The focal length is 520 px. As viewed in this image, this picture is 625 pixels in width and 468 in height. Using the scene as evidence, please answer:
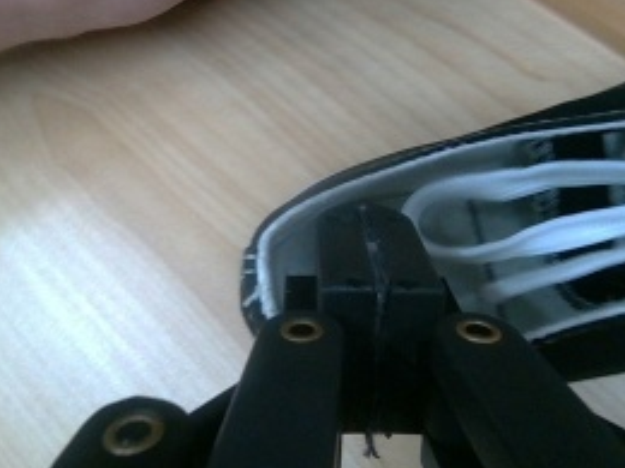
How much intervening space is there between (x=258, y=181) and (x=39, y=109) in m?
0.095

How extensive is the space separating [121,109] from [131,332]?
86 millimetres

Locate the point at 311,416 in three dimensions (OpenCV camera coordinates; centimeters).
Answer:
(0.0, 2.0, 5.8)

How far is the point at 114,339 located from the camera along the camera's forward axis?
0.579 ft

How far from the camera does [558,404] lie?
0.059 metres

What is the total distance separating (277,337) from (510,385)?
0.099 ft

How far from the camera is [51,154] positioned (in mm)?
198

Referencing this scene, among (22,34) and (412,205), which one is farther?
(22,34)

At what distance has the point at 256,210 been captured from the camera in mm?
184

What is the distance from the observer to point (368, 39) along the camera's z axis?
197mm

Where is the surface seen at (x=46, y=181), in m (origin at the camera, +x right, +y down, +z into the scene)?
(-0.100, -0.020, 0.195)

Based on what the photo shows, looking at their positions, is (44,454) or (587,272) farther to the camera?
(44,454)

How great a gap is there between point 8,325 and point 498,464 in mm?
179

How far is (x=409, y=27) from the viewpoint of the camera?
0.197 m

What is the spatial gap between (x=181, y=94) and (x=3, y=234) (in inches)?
3.30

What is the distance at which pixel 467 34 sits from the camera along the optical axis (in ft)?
0.636

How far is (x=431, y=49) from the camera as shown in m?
0.194

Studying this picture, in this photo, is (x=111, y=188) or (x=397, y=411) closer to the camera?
(x=397, y=411)

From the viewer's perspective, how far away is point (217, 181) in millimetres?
188

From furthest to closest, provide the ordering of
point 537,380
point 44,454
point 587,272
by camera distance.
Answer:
point 44,454
point 587,272
point 537,380

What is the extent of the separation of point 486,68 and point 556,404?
6.17 inches

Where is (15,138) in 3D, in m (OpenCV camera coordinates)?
(-0.116, -0.038, 0.201)

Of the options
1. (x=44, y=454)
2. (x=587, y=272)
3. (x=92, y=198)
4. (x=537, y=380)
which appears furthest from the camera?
(x=92, y=198)
